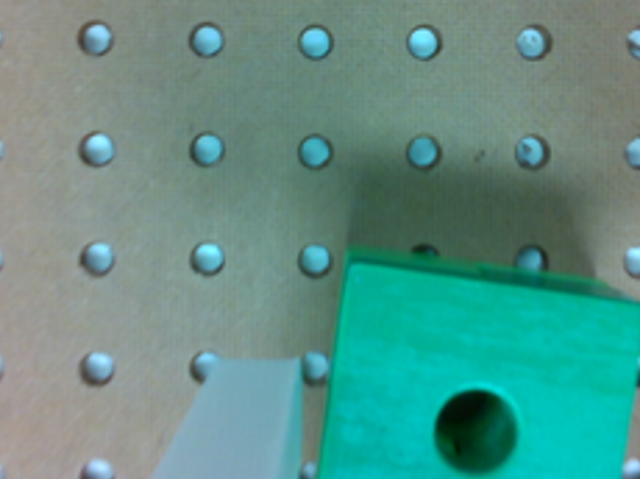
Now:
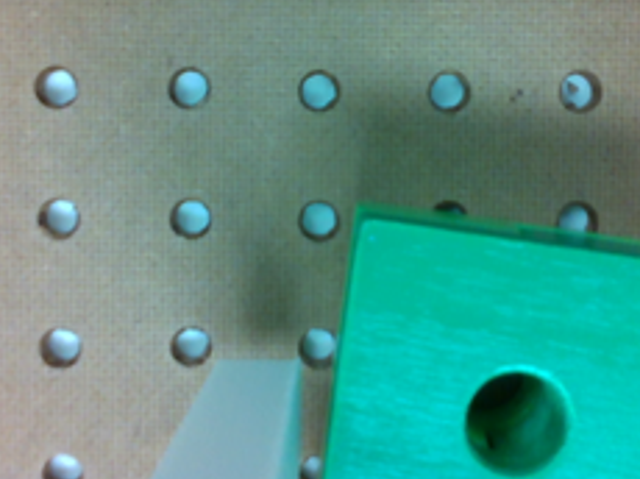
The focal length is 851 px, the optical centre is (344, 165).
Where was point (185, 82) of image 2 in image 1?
[203, 144]
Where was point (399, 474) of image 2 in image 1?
[380, 472]
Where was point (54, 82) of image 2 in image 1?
[94, 145]
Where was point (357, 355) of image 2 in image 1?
[346, 375]
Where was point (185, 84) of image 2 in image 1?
[203, 146]
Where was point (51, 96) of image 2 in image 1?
[92, 156]
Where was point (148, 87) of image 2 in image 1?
[173, 149]
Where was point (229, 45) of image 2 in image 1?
[240, 115]
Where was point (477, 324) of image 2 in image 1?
[443, 349]
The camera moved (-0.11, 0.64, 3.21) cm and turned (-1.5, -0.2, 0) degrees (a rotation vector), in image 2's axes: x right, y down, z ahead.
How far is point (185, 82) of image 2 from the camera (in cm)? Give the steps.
In image 1: (203, 144)
Lens distortion: small
Without the rotation = (203, 144) rotated by (1.5, 0.2, 0) degrees = (206, 122)
Shift in y = 122 - 82 = 40 px
Pixels from centre = 122 - 165 = -43 px
Depth = (focal length * move down - pixels from centre * move ahead) / shift = (851 * 0.64 - (-43) * 3.21) / 40 = (544.64 - (-138.03)) / 40 = 682.67 / 40 = 17.1 cm
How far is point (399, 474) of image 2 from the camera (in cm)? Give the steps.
In image 1: (380, 472)
Lens distortion: small
Without the rotation = (380, 472) rotated by (1.5, 0.2, 0) degrees = (383, 447)
Shift in y = 447 - 474 = -27 px
Pixels from centre = 447 - 165 = 282 px
Depth = (focal length * move down - pixels from centre * move ahead) / shift = (851 * 0.64 - 282 * 3.21) / (-27) = (544.64 - 905.22) / (-27) = -360.58 / (-27) = 13.4 cm
